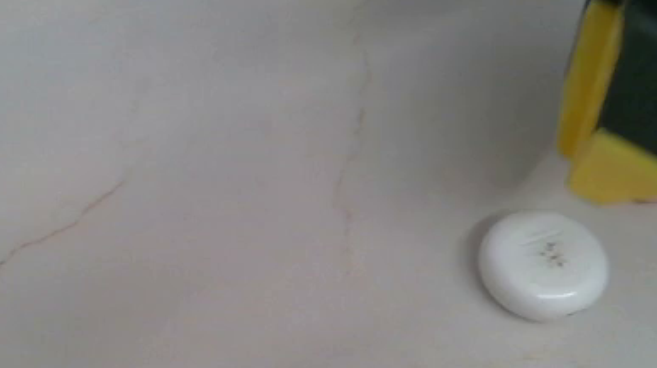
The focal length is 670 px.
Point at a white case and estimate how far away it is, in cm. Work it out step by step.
Position in the image: (542, 265)
Endpoints: (477, 266), (608, 266)
Span in pixels = 608 - 477 = 131 px
Physical span ~ 5.0 cm
Distance from the camera = focal length * physical span / span in pixels = 670 * 5.0 / 131 = 25.6 cm
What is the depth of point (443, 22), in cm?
37.2
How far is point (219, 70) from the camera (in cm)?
36.0
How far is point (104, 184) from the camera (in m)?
0.32
